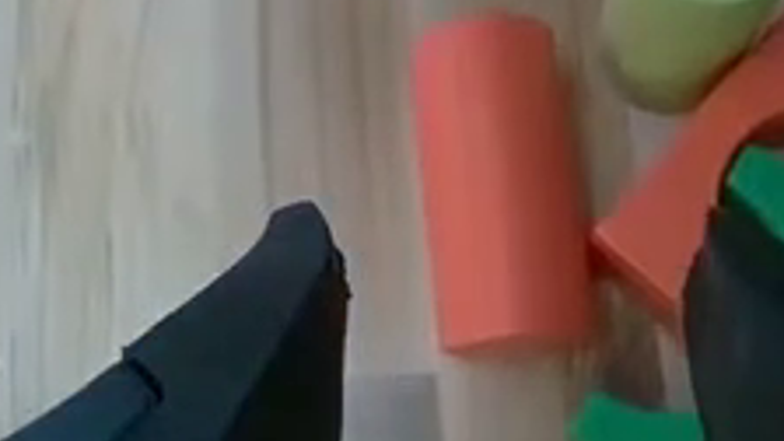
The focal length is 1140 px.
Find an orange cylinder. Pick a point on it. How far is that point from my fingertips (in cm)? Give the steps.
Where the fingertips would meet: at (511, 272), depth: about 11.0 cm
Orange cylinder: at (491, 117), depth: about 20.9 cm
Ahead = object depth - fingertip depth = 20.9 - 11.0 = 9.9 cm
Right of the fingertips: about 0.6 cm
Down from the fingertips: about -1.1 cm
Distance = sqrt(ahead^2 + right^2 + down^2) = sqrt(9.9^2 + 0.6^2 + (-1.1)^2) = 10.0 cm
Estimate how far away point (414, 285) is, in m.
0.227
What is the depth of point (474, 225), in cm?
20.3
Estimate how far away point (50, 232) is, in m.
0.237
